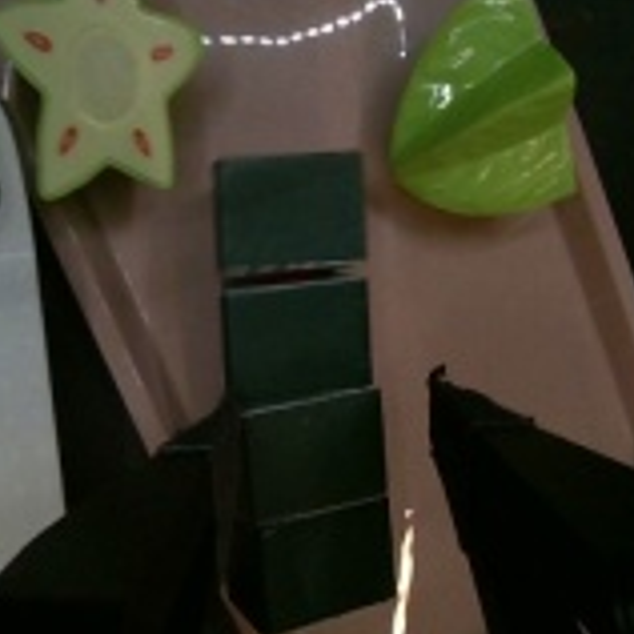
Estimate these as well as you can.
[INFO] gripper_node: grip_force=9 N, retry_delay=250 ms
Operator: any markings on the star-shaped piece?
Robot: Yes, it has small reddish seed shapes on its arms and a pale oval in the middle.
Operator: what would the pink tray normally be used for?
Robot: holding or carrying items
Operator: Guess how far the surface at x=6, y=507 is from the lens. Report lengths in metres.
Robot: 0.15
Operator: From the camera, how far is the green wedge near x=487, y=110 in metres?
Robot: 0.16
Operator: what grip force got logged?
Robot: 9 N
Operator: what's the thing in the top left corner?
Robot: a toy star fruit slice
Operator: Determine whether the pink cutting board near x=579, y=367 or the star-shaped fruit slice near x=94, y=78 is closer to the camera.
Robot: star-shaped fruit slice
